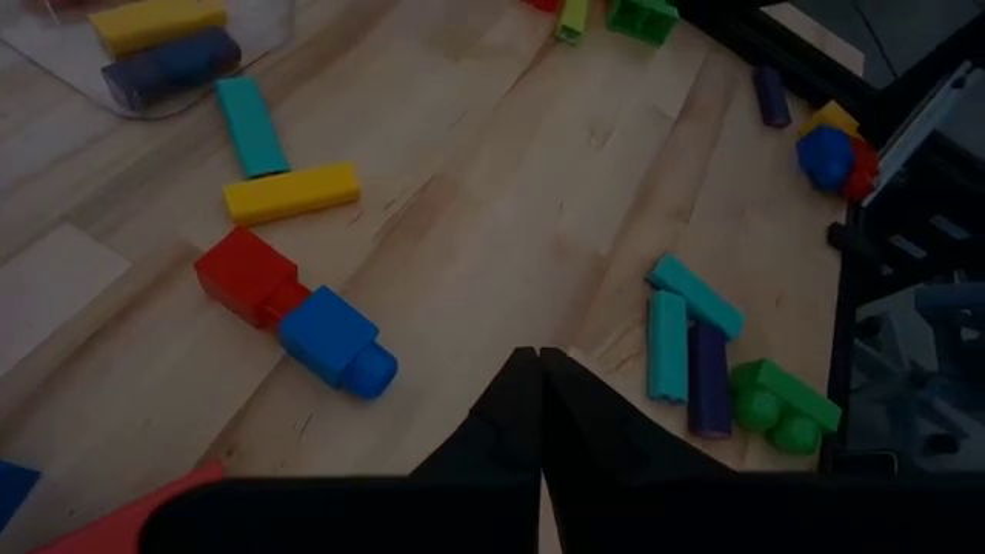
**Question:** Give your best guess for how wide the long green block located at (x=668, y=307) is. Answer in meters.
**Answer:** 0.03 metres

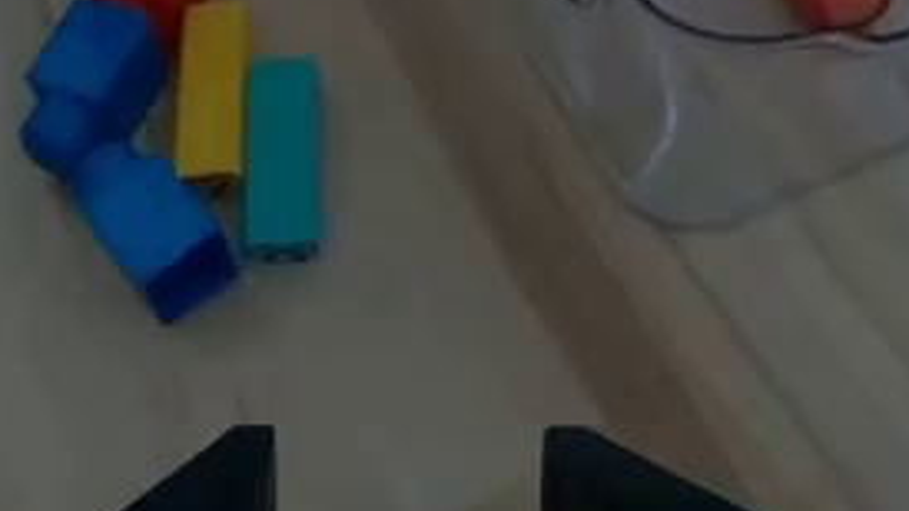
**Question:** Give your best guess for how wide the blue block located at (x=147, y=214) is. Answer in meters.
**Answer:** 0.03 metres

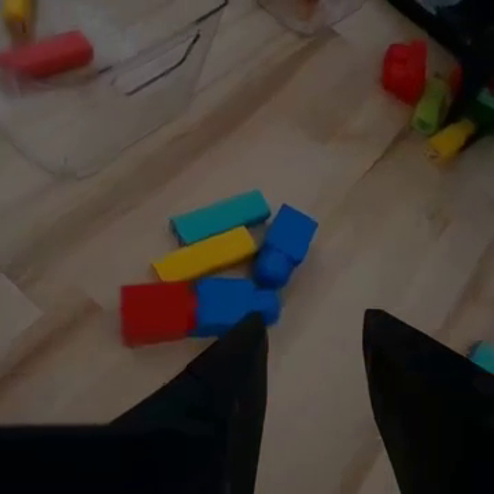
**Question:** Give your best guess for how wide the red block located at (x=159, y=303) is. Answer in meters.
**Answer:** 0.04 metres

